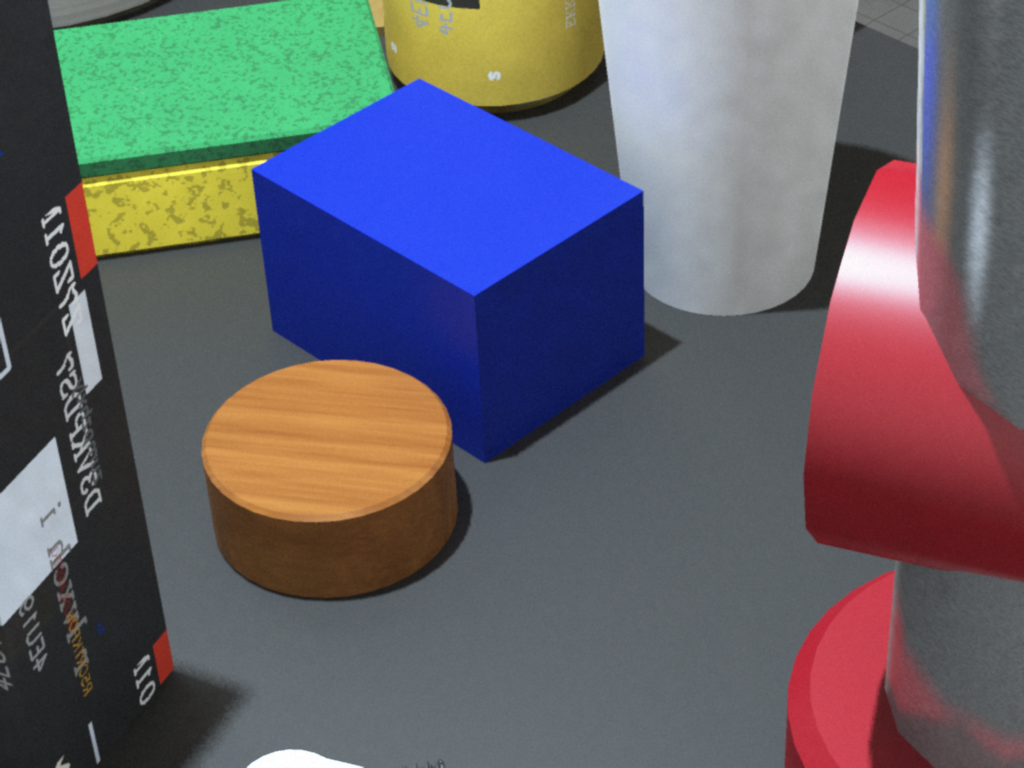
The estimated depth of the block at (455,260) from the camera is 20 in.
In this image, the depth of the cylinder at (331,478) is roughly 19 in.
The distance from the camera to the spot at (456,203) comes out to 21 in.
The spot at (537,724) sits 18 in from the camera.
Between the spot at (1012,46) and the spot at (526,201), the more distant from the lens is the spot at (526,201).
The estimated distance from the spot at (456,203) to the cylinder at (331,478) is 3 in.
